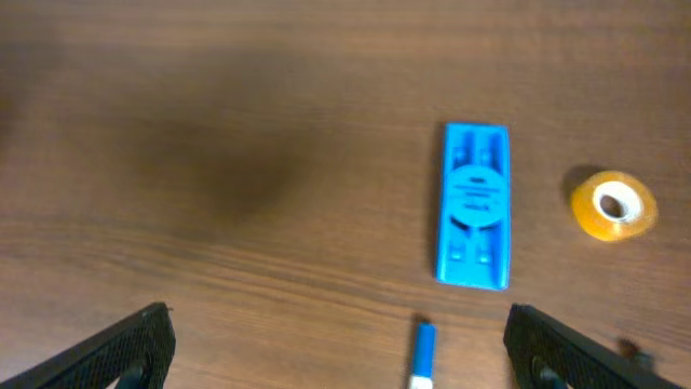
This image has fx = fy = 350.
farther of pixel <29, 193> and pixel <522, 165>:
Pixel <29, 193>.
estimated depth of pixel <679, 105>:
0.328 m.
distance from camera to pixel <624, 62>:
0.352 m.
